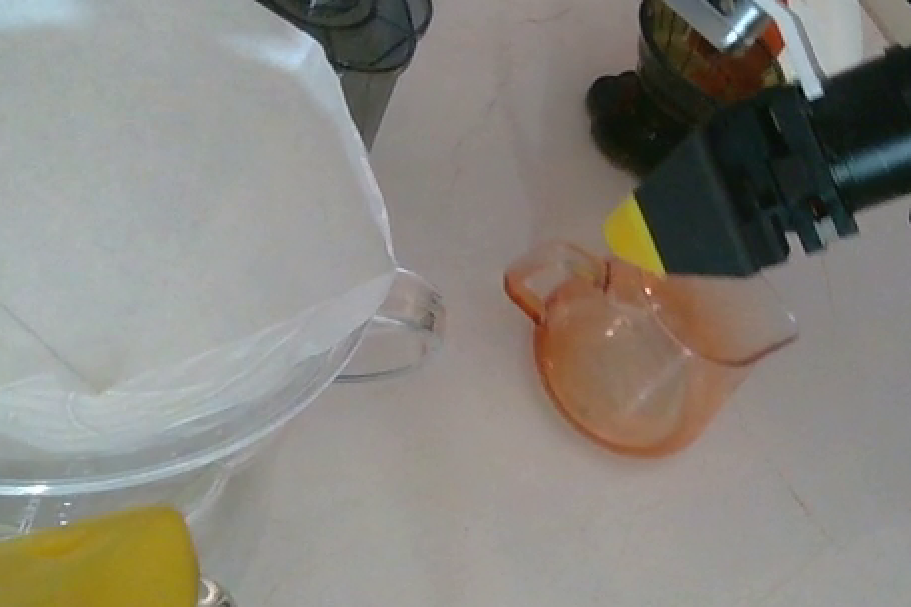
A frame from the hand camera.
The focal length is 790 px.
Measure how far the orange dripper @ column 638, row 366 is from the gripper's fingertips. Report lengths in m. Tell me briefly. Close to 0.326 metres.
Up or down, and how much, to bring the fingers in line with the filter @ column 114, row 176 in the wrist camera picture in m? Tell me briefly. Moving 0.021 metres up aligns it.
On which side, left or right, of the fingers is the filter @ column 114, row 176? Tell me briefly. Easy: left.
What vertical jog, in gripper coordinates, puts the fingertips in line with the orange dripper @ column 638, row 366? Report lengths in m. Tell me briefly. Go 0.162 metres down.
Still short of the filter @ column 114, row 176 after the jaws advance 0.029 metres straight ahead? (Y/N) Y.
